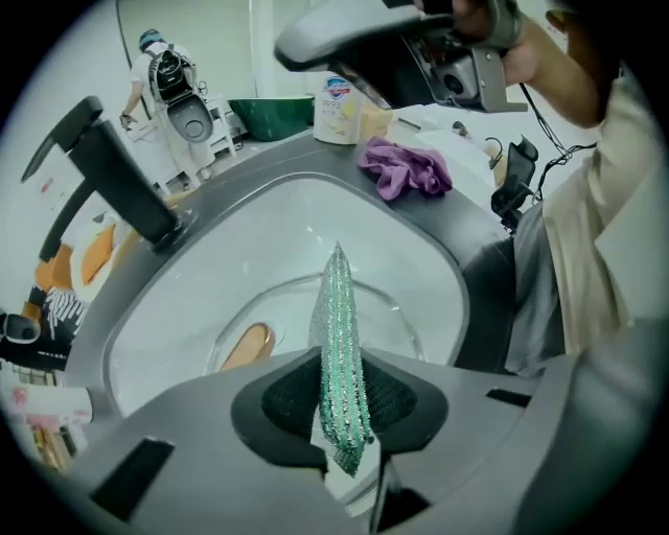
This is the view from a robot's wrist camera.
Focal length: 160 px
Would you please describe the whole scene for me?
A wide-angle camera looks down past a grey gripper at a white sink set in a dark surround, with a few cleaning items around it. Someone holding a dark device stands close by on the right. Another person with equipment on their back appears in the upper left, near a green basin.
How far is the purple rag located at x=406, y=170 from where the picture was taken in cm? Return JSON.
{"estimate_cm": 18.7}
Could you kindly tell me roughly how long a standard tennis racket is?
A standard adult tennis racket is about 69 centimetres (27 inches) long.
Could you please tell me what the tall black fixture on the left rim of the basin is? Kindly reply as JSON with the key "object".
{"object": "faucet"}
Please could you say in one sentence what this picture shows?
A grey gripper holds a sparkly striped cloth over a white sink, with people and household items around it.
